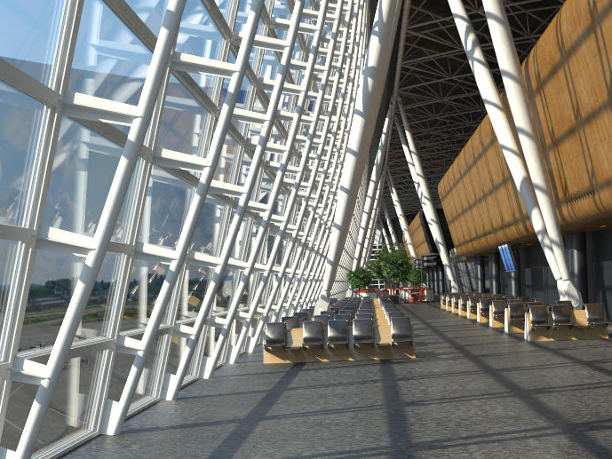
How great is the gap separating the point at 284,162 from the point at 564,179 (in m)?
11.2

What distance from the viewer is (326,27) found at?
2405 cm

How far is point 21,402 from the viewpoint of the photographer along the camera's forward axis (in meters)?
6.89

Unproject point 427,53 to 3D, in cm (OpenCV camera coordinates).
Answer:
(790, -1136, 5252)

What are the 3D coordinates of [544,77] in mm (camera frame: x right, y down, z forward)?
(6433, -4072, 21836)

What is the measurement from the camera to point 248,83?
14.2 m

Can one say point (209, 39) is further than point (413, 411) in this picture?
Yes

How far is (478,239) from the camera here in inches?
1637

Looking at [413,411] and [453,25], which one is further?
[453,25]

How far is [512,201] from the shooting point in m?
30.4

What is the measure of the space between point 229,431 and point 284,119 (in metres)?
9.66

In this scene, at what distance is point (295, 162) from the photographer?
2270 centimetres

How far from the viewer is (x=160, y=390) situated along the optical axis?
11.6 m

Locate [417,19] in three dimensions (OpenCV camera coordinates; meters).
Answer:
(6.54, -12.20, 47.46)

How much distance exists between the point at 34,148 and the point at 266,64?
31.8 feet

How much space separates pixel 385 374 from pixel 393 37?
16.6 metres

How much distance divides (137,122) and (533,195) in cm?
2108

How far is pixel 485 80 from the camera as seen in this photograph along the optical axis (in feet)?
87.8

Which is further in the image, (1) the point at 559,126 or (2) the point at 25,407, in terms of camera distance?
(1) the point at 559,126

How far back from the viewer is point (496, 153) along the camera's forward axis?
30881mm

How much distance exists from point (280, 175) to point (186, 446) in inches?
282

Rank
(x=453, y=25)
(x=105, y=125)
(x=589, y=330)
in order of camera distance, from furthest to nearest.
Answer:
1. (x=453, y=25)
2. (x=589, y=330)
3. (x=105, y=125)

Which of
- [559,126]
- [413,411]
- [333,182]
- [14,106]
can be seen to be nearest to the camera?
[14,106]
